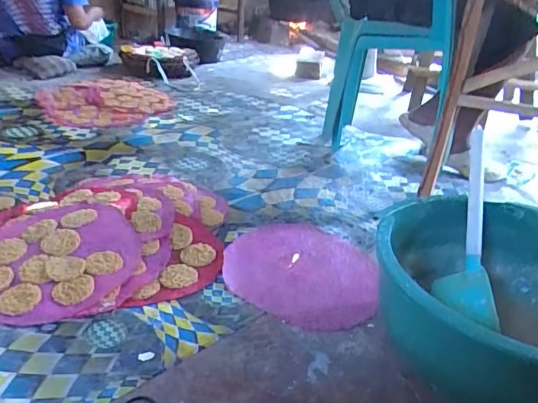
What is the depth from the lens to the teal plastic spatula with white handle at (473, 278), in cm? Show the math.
Edge pixels: (478, 124), (497, 332)
True size across the line of sight ≈ 38.0 cm
Size in the image = sqrt((497 - 478)^2 + (332 - 124)^2) = 209 px
Focal length ≈ 470 px
Depth = focal length * true size / size in the image = 470 * 38.0 / 209 = 85.5 cm
